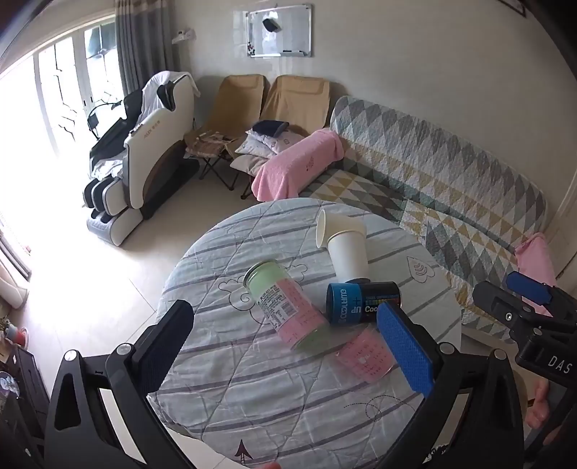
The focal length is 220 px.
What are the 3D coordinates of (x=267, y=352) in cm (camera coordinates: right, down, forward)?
(-2.3, 16.8, 29.4)

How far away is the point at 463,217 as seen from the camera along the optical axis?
97.7 centimetres

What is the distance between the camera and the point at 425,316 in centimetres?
31.7

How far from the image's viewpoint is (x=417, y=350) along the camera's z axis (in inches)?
2.55

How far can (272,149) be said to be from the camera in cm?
132.3

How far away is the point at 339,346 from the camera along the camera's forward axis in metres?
0.30

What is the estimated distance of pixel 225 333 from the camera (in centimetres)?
31.2

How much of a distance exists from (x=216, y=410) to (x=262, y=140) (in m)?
1.41

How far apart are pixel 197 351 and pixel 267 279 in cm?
15.8

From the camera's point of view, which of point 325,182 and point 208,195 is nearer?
point 325,182

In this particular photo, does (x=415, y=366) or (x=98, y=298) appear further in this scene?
(x=98, y=298)

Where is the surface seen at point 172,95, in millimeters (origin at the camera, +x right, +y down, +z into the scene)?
(-860, -1099, 1303)

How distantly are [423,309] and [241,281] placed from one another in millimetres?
335

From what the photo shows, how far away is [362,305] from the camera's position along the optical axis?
11.31 inches

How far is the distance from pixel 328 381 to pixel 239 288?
0.687 feet

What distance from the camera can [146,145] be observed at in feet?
4.06

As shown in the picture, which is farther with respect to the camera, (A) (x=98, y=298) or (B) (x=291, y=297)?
(A) (x=98, y=298)
